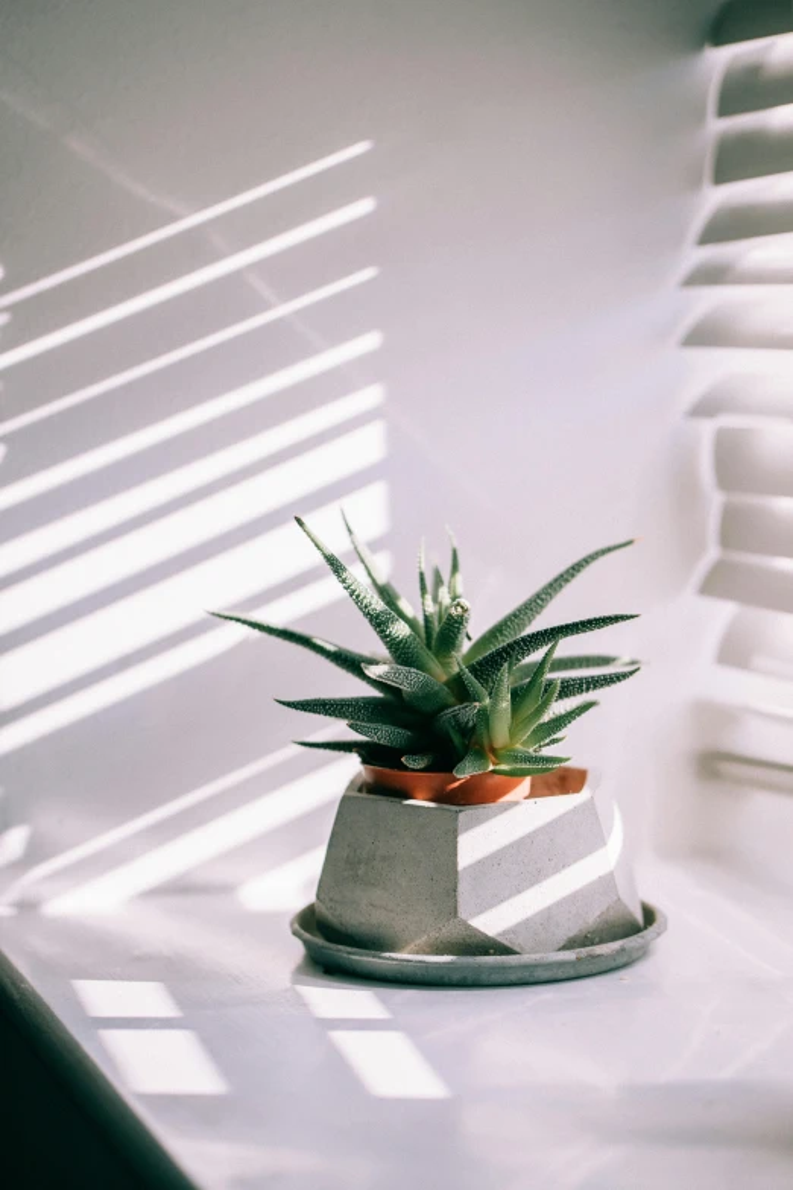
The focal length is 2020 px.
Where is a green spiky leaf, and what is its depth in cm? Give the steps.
Position in the image: (312, 646)
Opposite edges: (211, 611), (385, 687)
Size in the image = sqrt((385 - 211)^2 + (687 - 611)^2) = 190 px
Real size: about 7.4 cm
Distance = focal length * real size / size in the image = 2020 * 7.4 / 190 = 78.7 cm
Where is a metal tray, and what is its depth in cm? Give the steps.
Position in the image: (474, 962)
Opposite edges: (313, 959), (663, 932)
Size in the image = sqrt((663 - 313)^2 + (959 - 932)^2) = 351 px
Real size: about 13.1 cm
Distance = focal length * real size / size in the image = 2020 * 13.1 / 351 = 75.4 cm
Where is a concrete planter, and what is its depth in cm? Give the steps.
Position in the image: (477, 874)
Opposite edges: (322, 874), (629, 877)
Size in the image = sqrt((629 - 322)^2 + (877 - 874)^2) = 307 px
Real size: about 11.5 cm
Distance = focal length * real size / size in the image = 2020 * 11.5 / 307 = 75.7 cm
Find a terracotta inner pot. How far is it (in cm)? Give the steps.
Position in the image: (471, 786)
Opposite edges: (363, 784), (584, 784)
Size in the image = 584 - 363 = 221 px
Real size: about 8.4 cm
Distance = focal length * real size / size in the image = 2020 * 8.4 / 221 = 76.8 cm
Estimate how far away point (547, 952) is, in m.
0.756
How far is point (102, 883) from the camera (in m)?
0.888
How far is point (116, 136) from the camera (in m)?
0.871
